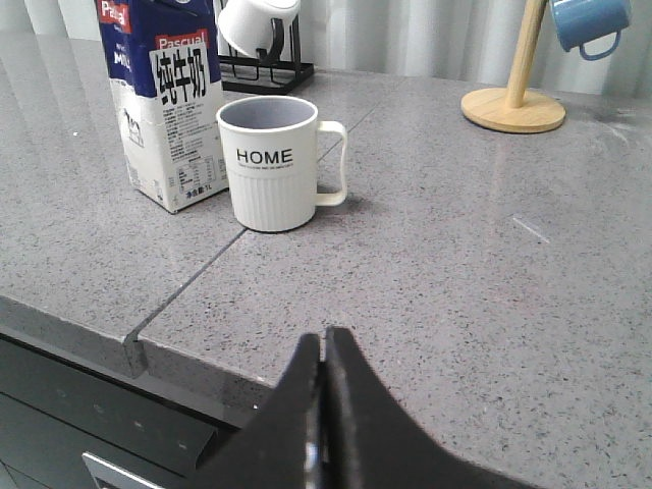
measured depth of the surface at (33, 162): 22.4 in
the surface at (583, 416) ↔ the surface at (511, 137) distance: 15.4 in
estimated depth of the surface at (121, 93): 16.8 in
nearer of the surface at (397, 105) and the surface at (364, 327): the surface at (364, 327)
